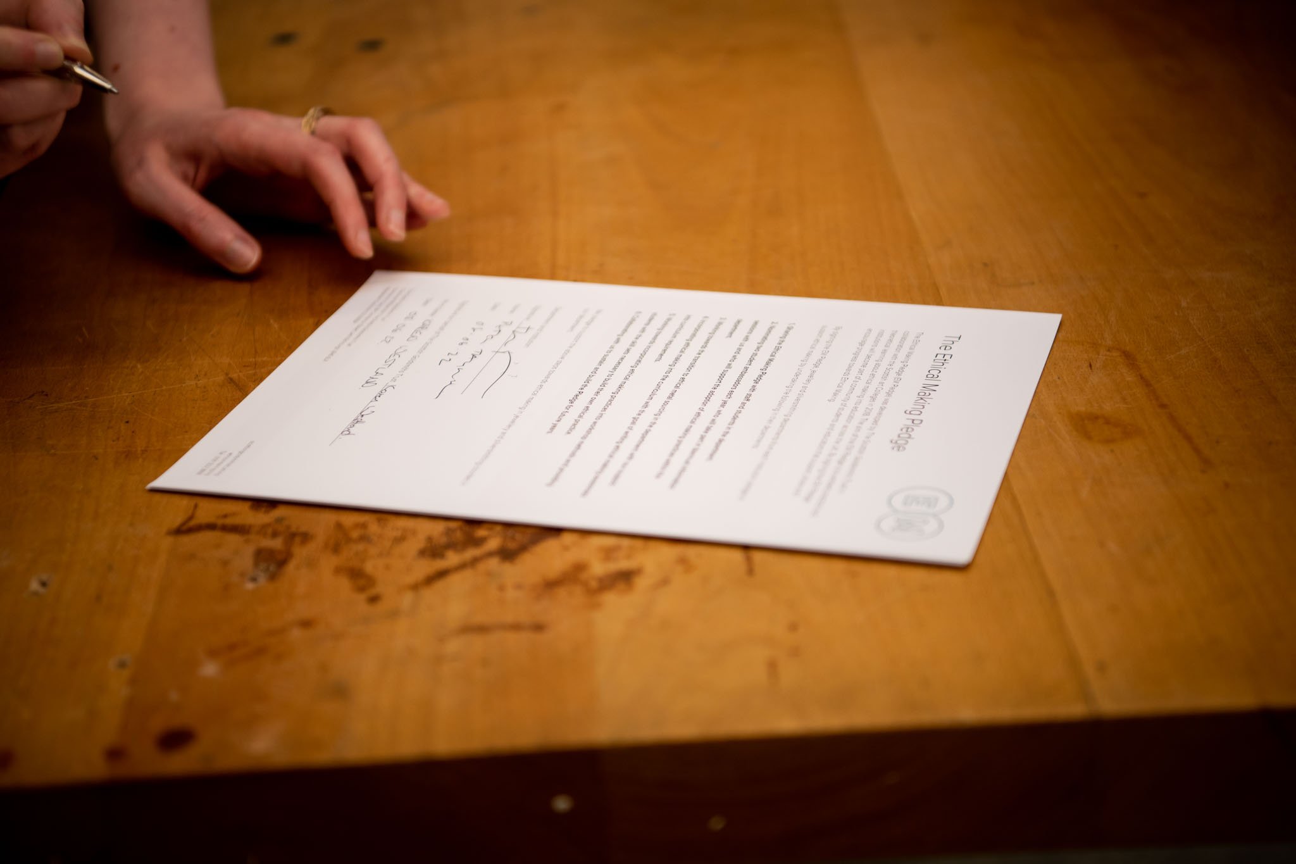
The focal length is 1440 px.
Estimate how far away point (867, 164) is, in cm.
68.3
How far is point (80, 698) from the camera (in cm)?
42.5
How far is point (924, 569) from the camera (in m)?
0.442
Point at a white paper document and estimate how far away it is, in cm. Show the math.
Position in the image: (641, 414)
Edge pixels: (149, 486), (1024, 414)
Apparent size = √((1024 − 149)² + (486 − 414)²) = 878 px
Physical size ≈ 31.0 cm
Depth = focal length × physical size / apparent size = 1440 × 31.0 / 878 = 50.8 cm
